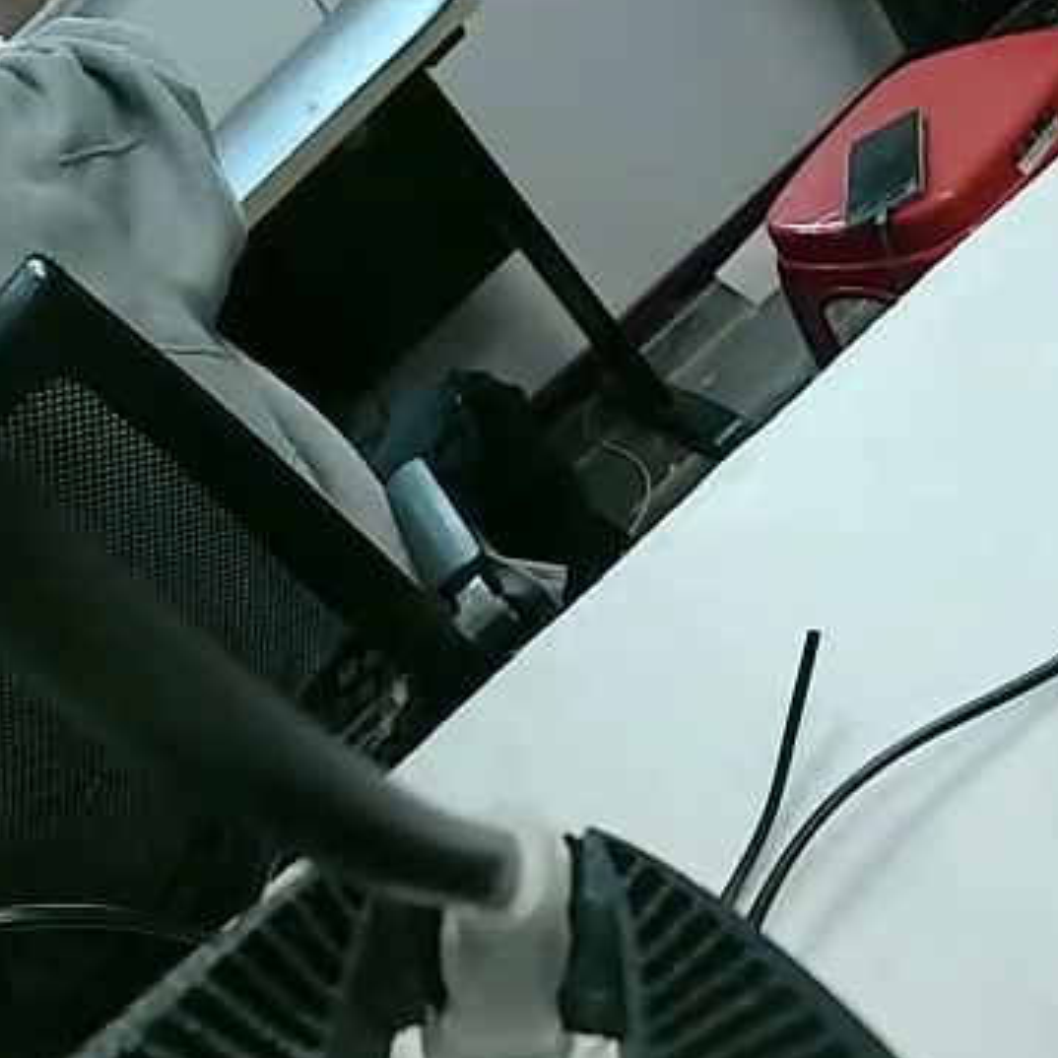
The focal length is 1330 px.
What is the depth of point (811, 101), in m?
1.942
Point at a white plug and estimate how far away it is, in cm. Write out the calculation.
Location: (500, 973)
Endpoints: (441, 947), (568, 947)
Size in the image = 568 − 441 = 127 px
Physical size ≈ 1.2 cm
Depth = focal length × physical size / size in the image = 1330 × 1.2 / 127 = 12.6 cm
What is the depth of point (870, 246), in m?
1.063
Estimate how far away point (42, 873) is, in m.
0.759
